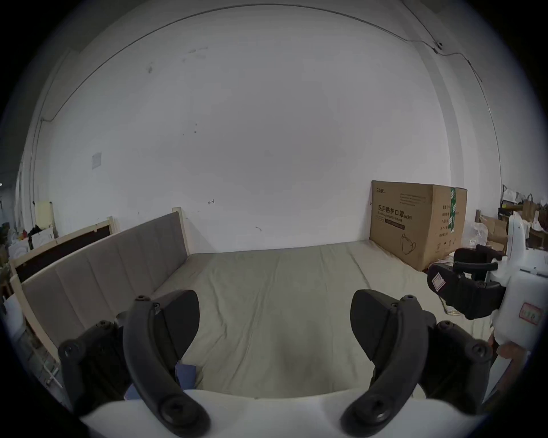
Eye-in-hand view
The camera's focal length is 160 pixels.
Seen from the camera, the surface at x=398, y=128 lies at a depth of 1020 mm.
In camera coordinates, the surface at x=141, y=292 has a depth of 558 mm.
Relative to the camera, the surface at x=312, y=146 sits at a depth of 1070 mm.
The Euclidean distance from the surface at x=407, y=172 to the surface at x=339, y=231 measures 872 mm.
Relative to the camera, the surface at x=407, y=172 sits at a depth of 1107 mm.
The distance between the lens and the surface at x=243, y=180 is 1097 mm.
The distance between the lens and the surface at x=339, y=231 is 1218 mm.
